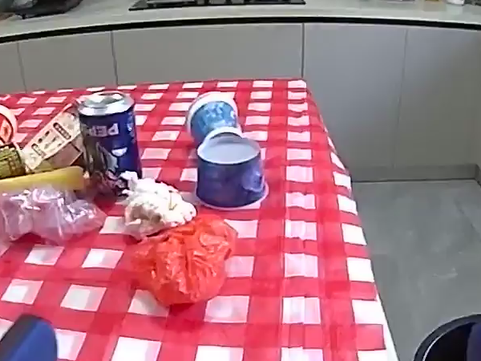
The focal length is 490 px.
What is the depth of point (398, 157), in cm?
226.0
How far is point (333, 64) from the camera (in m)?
2.015
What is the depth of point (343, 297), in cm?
41.2
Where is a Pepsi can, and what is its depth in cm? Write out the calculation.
Location: (109, 129)
Opposite edges: (103, 91), (116, 193)
Size in the image = sqrt((116 - 103)^2 + (193 - 91)^2) = 103 px
Real size ≈ 11.7 cm
Depth = focal length * real size / size in the image = 490 * 11.7 / 103 = 55.7 cm
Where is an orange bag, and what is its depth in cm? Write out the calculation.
Location: (180, 267)
Opposite edges: (141, 284), (233, 245)
Size in the image = sqrt((233 - 141)^2 + (284 - 245)^2) = 100 px
Real size ≈ 8.6 cm
Depth = focal length * real size / size in the image = 490 * 8.6 / 100 = 42.1 cm
